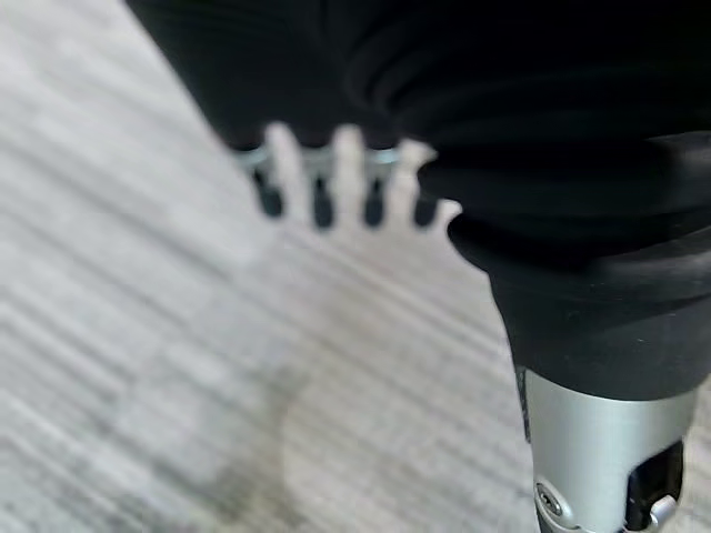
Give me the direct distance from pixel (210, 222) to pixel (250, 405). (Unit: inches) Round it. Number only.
8

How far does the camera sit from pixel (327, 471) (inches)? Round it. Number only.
13

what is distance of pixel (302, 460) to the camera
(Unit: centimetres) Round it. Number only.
32

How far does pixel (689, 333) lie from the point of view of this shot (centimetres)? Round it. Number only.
10

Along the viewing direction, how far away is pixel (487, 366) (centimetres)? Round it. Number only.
36

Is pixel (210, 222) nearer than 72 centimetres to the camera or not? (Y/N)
Y

